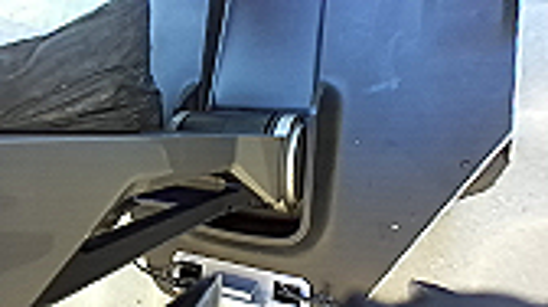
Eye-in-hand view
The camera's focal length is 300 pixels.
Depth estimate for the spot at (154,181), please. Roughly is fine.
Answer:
0.17 m.
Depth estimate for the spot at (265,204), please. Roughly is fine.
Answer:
0.33 m.
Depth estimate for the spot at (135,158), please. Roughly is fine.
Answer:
0.16 m.
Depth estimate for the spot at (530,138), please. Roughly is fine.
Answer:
0.56 m.
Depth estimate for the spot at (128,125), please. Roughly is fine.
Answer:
0.22 m.
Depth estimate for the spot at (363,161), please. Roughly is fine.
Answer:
0.38 m.
